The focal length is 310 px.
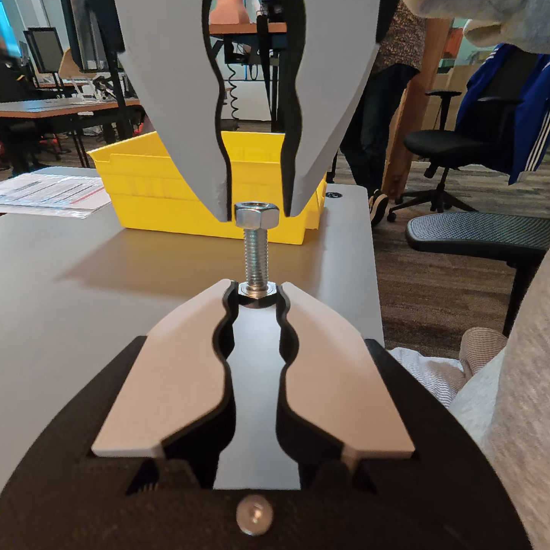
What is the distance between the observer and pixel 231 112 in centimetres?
408.9

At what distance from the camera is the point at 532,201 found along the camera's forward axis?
2.873 metres

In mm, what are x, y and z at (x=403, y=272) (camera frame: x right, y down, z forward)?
(719, 0, 1779)

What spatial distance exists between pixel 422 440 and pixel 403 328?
1432 millimetres

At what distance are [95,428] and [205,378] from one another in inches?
1.04

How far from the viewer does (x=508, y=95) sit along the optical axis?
6.625 feet

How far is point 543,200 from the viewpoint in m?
2.903

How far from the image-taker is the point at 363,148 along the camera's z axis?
1896 mm

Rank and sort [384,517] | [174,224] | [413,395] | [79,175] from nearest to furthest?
[384,517], [413,395], [174,224], [79,175]

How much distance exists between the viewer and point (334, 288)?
0.330 metres

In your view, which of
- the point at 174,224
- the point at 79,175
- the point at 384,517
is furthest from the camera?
the point at 79,175

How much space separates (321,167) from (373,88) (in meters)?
1.908

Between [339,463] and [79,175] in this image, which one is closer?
[339,463]

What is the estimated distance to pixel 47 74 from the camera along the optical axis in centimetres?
362.1

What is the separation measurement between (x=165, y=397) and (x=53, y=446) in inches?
0.94

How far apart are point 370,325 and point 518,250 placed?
7.47 inches

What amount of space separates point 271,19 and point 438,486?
1857 millimetres

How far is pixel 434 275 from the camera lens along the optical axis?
1.763m

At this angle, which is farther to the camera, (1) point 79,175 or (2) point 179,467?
(1) point 79,175

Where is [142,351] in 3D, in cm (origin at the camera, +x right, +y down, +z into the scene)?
(-3.8, 2.2, 8.5)

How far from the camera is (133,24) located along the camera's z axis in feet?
0.270

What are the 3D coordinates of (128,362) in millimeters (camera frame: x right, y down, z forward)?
(-41, 25, 81)
